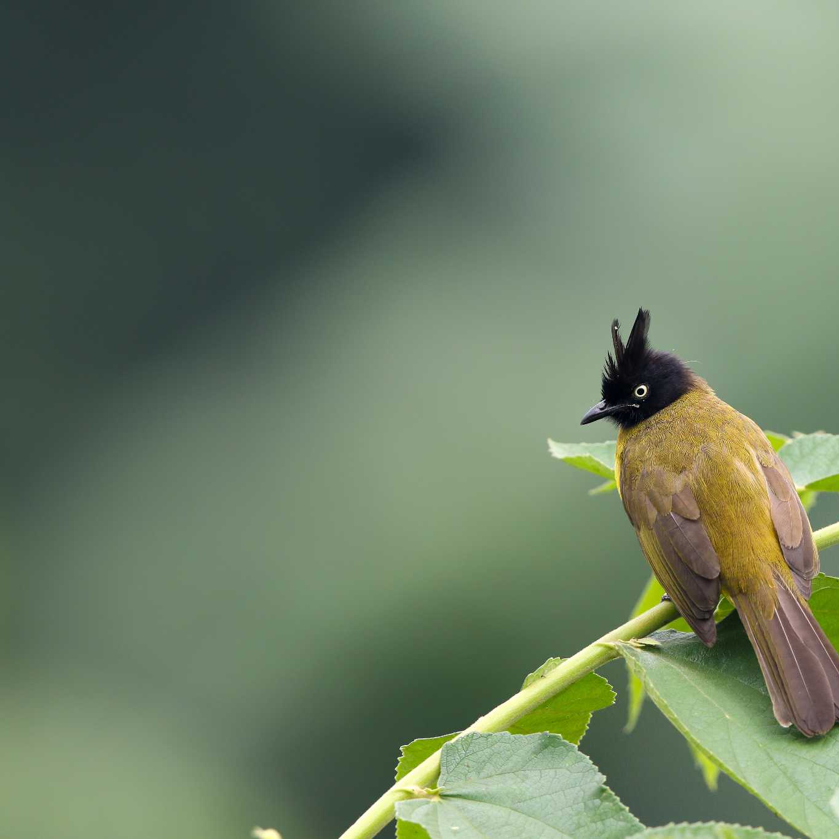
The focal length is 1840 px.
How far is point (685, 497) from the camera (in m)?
0.720
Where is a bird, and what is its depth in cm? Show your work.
Position in the image: (721, 523)
Edges: (612, 323), (835, 723)
Span in the image = √((835 - 612)² + (723 - 323)²) = 458 px
Real span ≈ 17.5 cm
Distance from the camera = focal length × real span / span in the image = 1840 × 17.5 / 458 = 70.3 cm
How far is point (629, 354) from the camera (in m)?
0.894
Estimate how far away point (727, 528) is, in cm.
69.9
